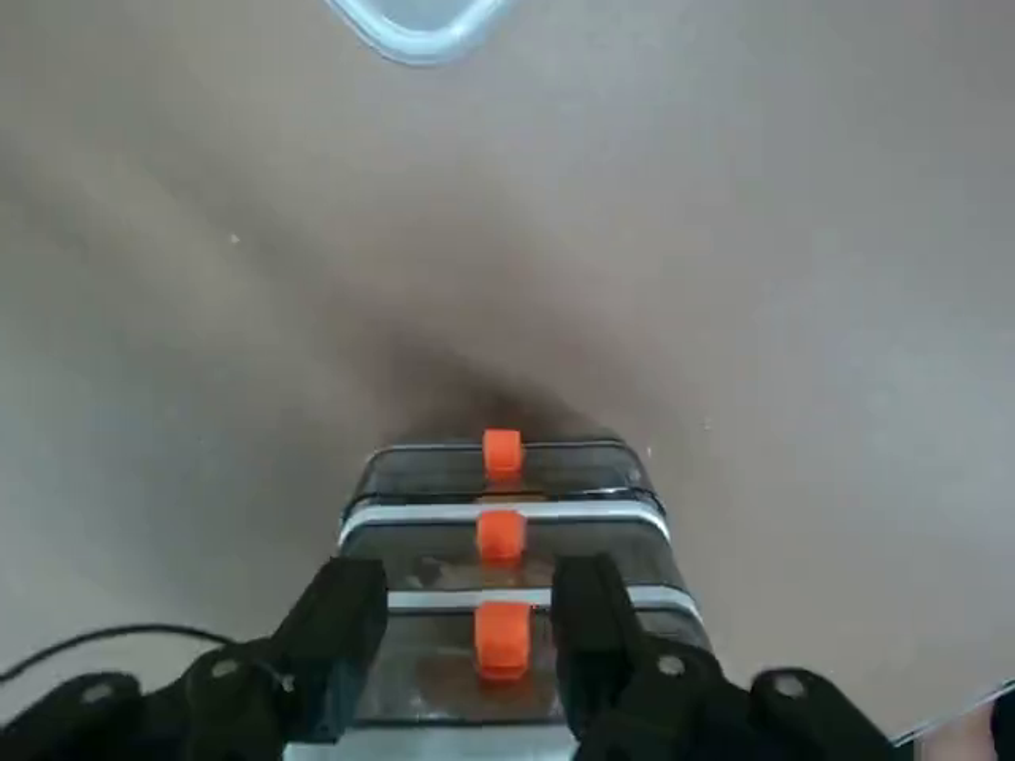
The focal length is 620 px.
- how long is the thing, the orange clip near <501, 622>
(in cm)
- around 2 centimeters
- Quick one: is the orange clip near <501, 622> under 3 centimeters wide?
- yes
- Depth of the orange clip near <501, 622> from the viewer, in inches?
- around 7 inches
